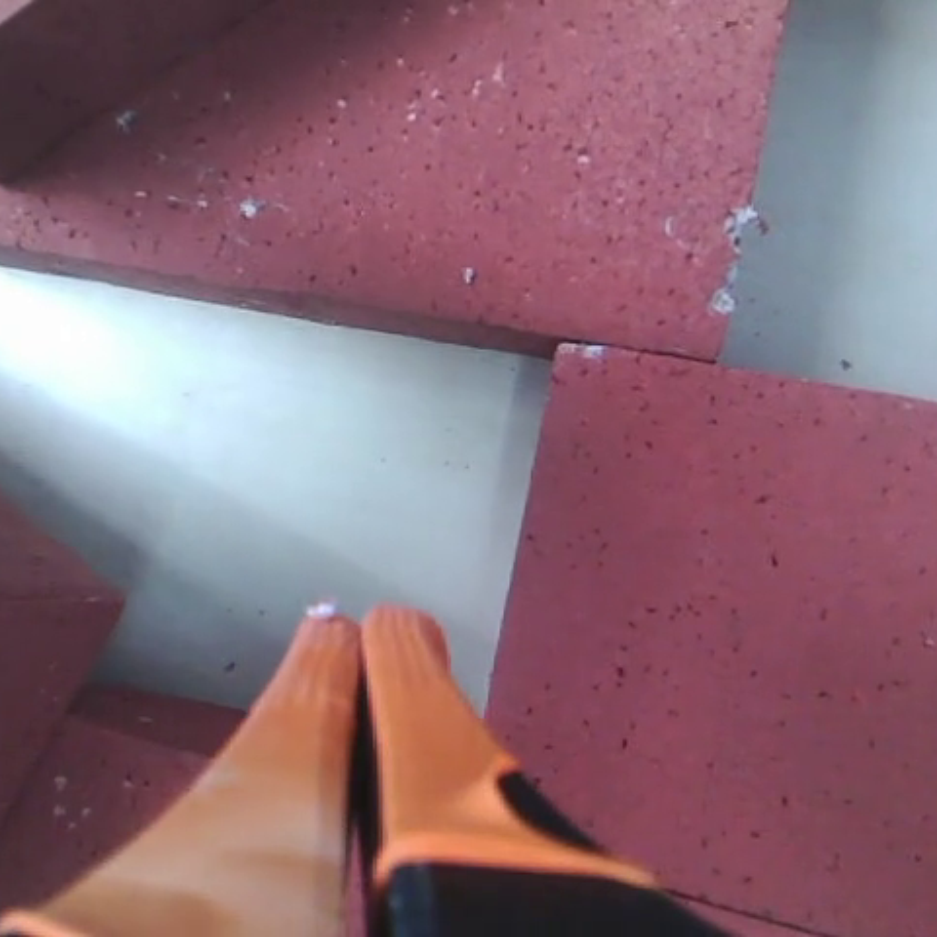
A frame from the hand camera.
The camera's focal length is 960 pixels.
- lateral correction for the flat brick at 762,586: right
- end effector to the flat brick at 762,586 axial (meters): 0.089
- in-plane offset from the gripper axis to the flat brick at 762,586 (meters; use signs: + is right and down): [0.090, 0.037]
